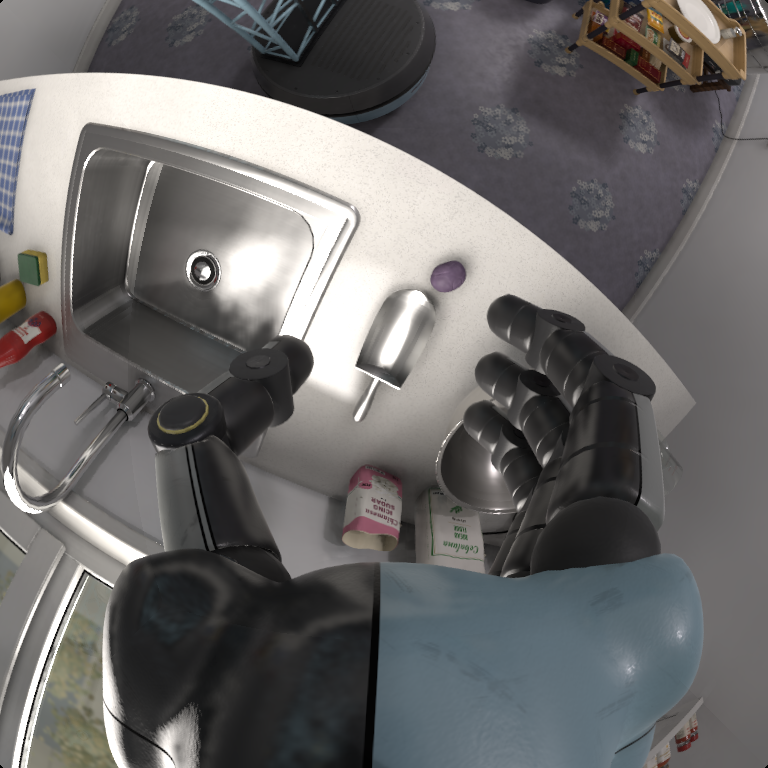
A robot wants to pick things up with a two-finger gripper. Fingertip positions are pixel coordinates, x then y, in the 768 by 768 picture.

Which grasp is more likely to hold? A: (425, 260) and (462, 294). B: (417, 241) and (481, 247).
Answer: A

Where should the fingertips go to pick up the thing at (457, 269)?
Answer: [[440, 253], [452, 294]]

